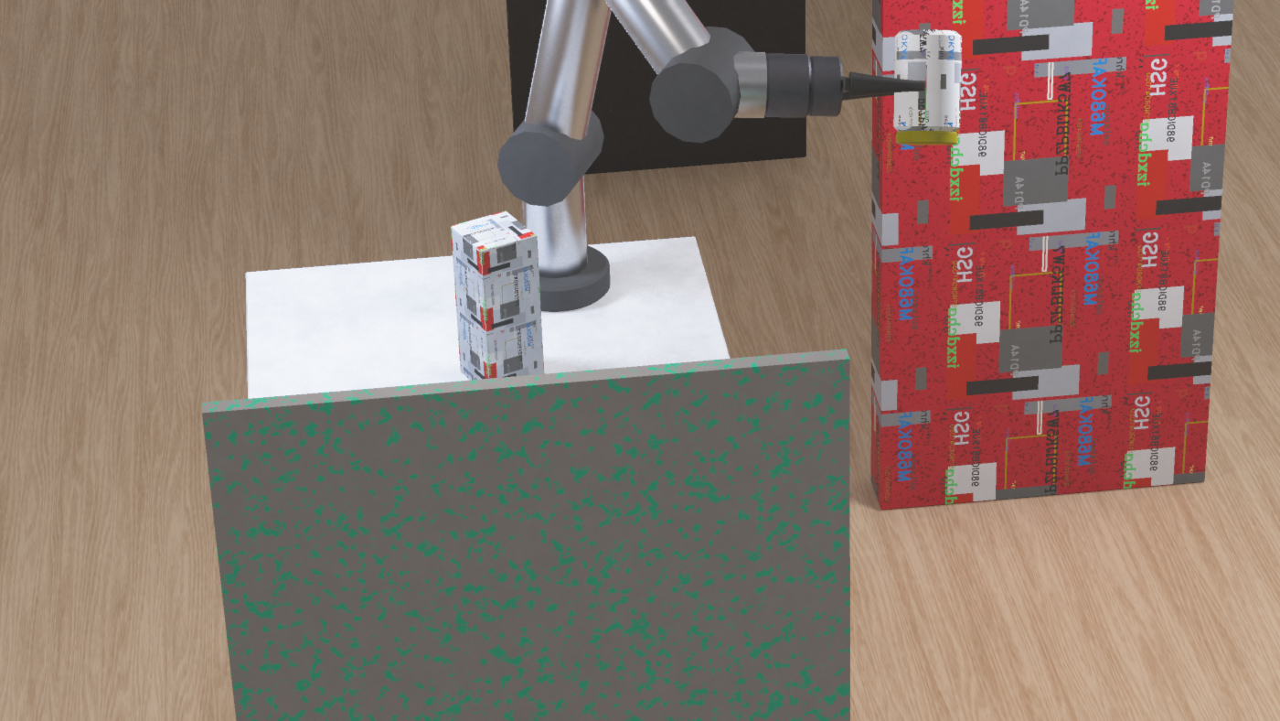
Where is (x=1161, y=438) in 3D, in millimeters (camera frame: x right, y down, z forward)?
(824, 124, 5157)

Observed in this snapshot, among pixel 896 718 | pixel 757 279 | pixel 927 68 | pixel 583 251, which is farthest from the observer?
pixel 757 279

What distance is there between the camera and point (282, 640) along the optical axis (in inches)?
123.69

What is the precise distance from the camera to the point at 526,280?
12.656 feet

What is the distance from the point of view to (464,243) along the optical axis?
151.34 inches

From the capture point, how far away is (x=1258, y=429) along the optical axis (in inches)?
210.57

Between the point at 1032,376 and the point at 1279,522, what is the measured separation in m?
0.451

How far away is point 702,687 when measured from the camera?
3.224 meters

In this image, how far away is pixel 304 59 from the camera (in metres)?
6.800

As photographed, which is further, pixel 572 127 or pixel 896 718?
pixel 896 718

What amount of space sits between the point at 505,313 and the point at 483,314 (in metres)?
0.027

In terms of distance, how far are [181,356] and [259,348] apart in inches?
66.32

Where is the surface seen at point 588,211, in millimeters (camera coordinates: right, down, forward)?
(-97, -279, 6130)

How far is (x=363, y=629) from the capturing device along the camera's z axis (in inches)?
123.88

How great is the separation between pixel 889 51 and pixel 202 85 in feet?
7.540

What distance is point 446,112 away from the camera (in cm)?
654.5

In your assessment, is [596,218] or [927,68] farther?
[596,218]
